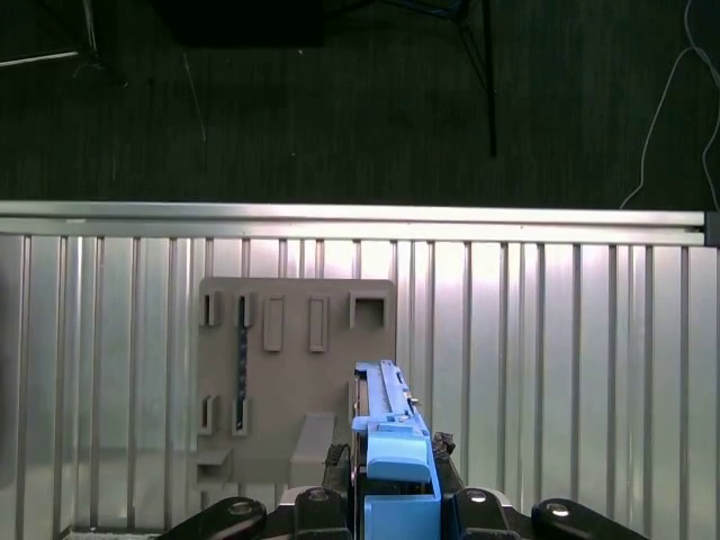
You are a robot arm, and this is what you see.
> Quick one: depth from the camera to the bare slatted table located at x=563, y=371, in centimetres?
47.6cm
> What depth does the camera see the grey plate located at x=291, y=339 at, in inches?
18.2in
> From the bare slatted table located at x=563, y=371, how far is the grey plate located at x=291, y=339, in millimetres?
291mm
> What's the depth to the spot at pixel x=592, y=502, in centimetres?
47.4cm
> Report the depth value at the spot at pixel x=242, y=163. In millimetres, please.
1250mm
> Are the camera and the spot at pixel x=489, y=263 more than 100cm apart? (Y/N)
N
